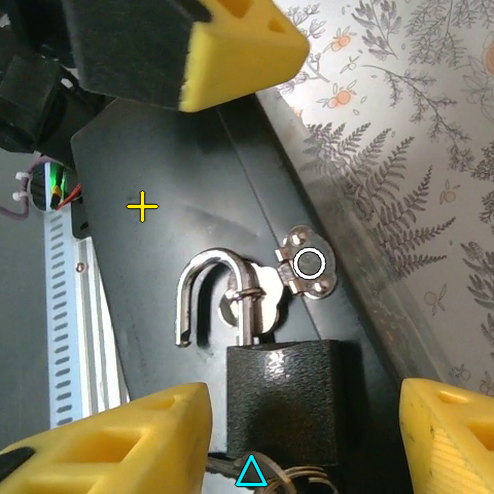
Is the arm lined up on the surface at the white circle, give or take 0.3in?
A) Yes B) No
B
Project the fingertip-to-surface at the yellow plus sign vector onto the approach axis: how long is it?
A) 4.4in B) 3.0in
B
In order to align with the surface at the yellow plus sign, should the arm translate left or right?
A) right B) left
B
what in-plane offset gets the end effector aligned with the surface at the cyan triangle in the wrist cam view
0.5in to the left and 0.7in down
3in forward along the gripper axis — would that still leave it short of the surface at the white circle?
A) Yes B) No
B
